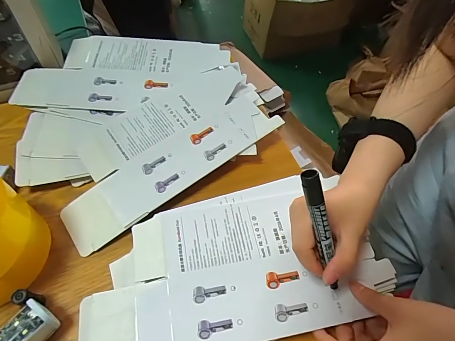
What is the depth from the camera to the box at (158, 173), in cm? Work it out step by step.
Opposite edges: (63, 221), (251, 92)
Real size across the line of sight ≈ 29.4 cm
Apparent size = √((251 − 63)² + (221 − 92)²) = 228 px
Focal length ≈ 310 px
Depth = focal length × real size ÷ apparent size = 310 × 29.4 ÷ 228 = 40.0 cm
